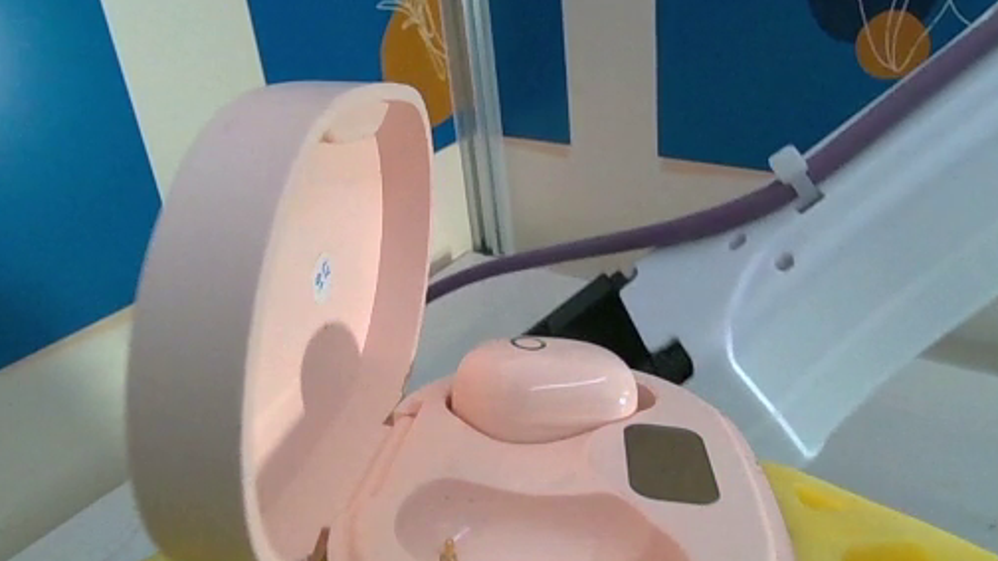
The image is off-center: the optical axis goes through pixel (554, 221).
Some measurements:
Determine the vector, in metres, from the camera's origin to the seated pink earbud, with components along x right, y down, z forward.
Answer:
-0.003, 0.018, 0.084
Roughly where is the lid relative to the camera, in metres? Use x right, y down, z forward for the axes and give x, y, z.
Answer:
-0.020, 0.009, 0.049
